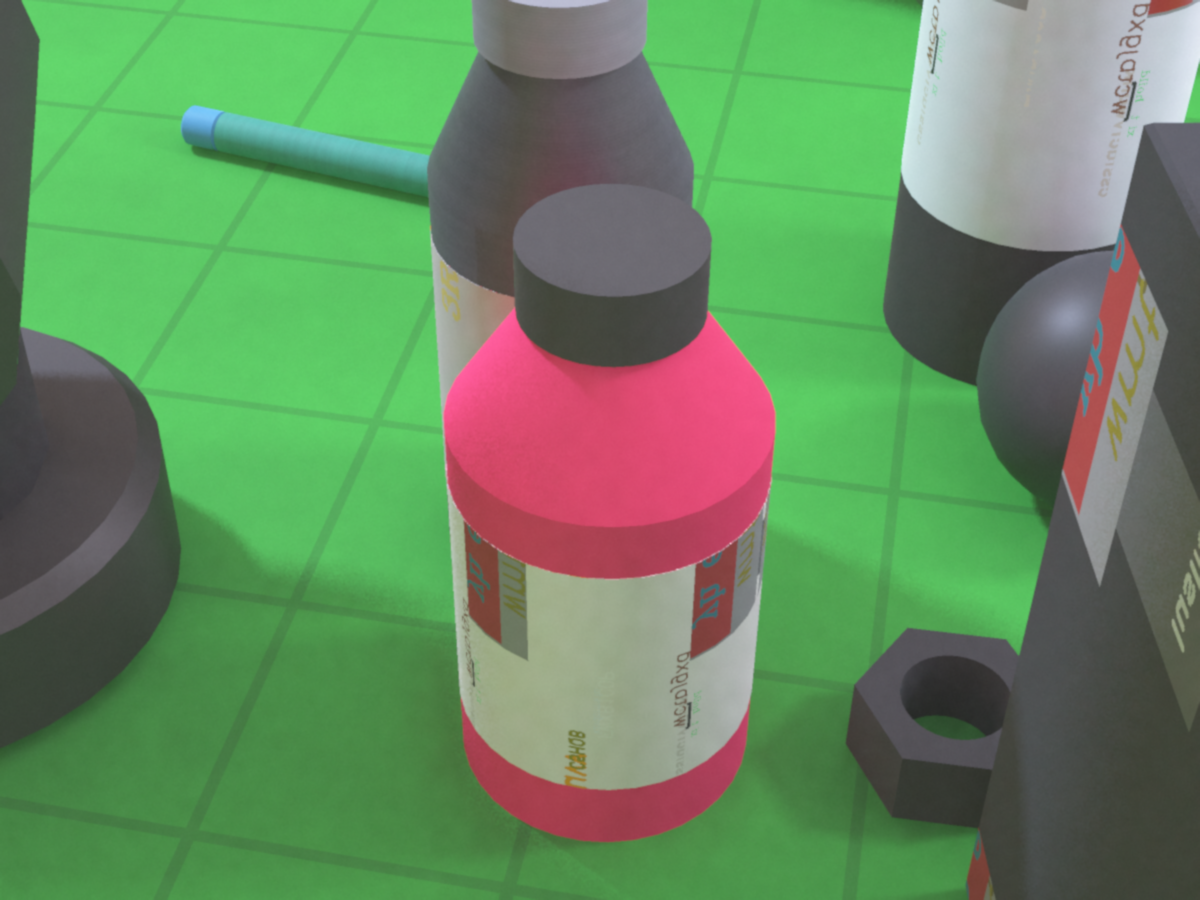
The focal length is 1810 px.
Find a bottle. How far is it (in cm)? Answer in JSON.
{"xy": [608, 524], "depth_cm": 27.5}
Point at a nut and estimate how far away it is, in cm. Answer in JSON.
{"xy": [916, 755], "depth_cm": 32.0}
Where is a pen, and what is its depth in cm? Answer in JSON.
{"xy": [306, 150], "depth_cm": 48.7}
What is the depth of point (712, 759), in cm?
32.4
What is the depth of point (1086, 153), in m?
0.38
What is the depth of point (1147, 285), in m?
0.22
